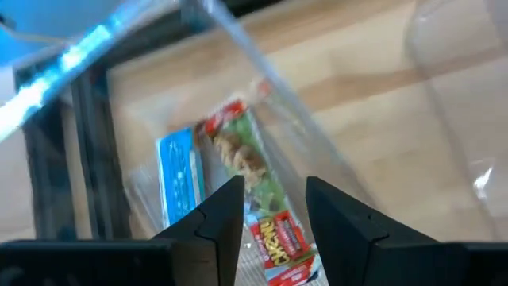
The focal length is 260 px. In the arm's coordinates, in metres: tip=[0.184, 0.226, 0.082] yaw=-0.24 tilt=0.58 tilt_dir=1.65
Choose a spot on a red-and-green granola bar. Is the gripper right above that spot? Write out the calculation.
Red-and-green granola bar: at (237, 155)
Spot straight below the gripper: (293, 192)
Offset right in the picture ≈ -0.041 m
Offset up in the picture ≈ 0.028 m
Picture right, in the arm's axes = (cos(yaw), sin(yaw)) = (cos(-0.24), sin(-0.24)) = (0.971, -0.238)
Picture up, in the arm's axes = (-sin(yaw), cos(yaw)) = (0.238, 0.971)
Move = offset right × picture right + offset up × picture up = -0.041 × (0.971, -0.238) + 0.028 × (0.238, 0.971) = (-0.033, 0.037) m
Goal = tip + move = (0.184, 0.226) + (-0.033, 0.037) = (0.151, 0.263) m
Length of the move = √((-0.033)² + 0.037²) = 0.050 m
Lined up (within 0.02 m)? 0.050 ≥ 0.02, so no
